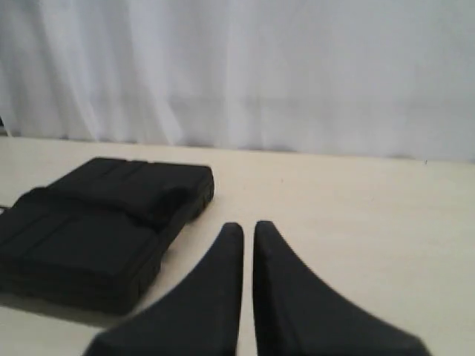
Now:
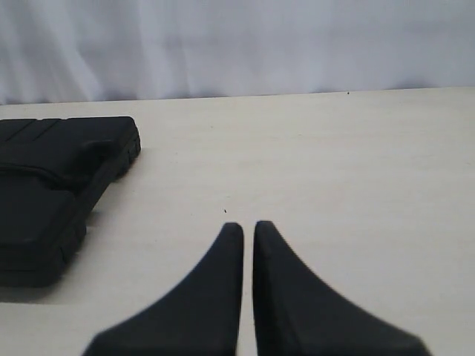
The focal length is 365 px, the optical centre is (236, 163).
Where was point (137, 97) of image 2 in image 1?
[214, 145]
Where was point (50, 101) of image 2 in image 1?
[137, 142]
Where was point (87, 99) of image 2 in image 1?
[169, 143]
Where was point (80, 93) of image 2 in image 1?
[164, 137]
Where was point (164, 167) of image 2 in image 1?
[233, 215]
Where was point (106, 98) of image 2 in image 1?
[186, 143]
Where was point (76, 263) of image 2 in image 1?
[148, 298]
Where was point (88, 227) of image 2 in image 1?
[162, 264]
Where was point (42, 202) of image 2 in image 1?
[129, 236]
